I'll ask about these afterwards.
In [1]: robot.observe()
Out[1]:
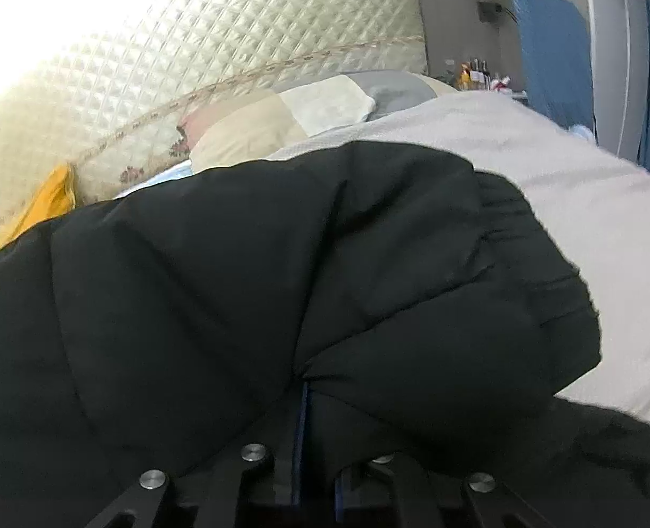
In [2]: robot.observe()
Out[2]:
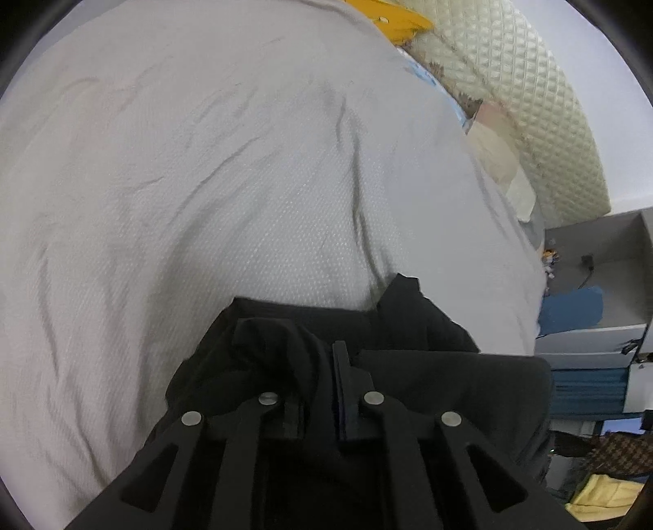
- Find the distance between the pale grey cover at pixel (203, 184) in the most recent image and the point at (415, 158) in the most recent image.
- About 38.0 cm apart.
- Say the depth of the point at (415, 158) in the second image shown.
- Estimated at 41.8 cm.
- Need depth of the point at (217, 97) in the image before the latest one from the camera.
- It's about 77.0 cm away.
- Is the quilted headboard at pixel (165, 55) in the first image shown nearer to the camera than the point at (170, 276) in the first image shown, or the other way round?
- The closer one is the point at (170, 276) in the first image shown.
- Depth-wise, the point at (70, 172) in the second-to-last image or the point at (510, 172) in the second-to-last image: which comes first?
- The closer one is the point at (510, 172) in the second-to-last image.
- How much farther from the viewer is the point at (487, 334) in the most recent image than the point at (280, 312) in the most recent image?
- 26.1 cm, approximately.
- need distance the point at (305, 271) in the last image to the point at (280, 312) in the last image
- Somewhere around 7.0 cm.
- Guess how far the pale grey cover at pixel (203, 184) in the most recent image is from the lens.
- Its depth is about 24.4 cm.
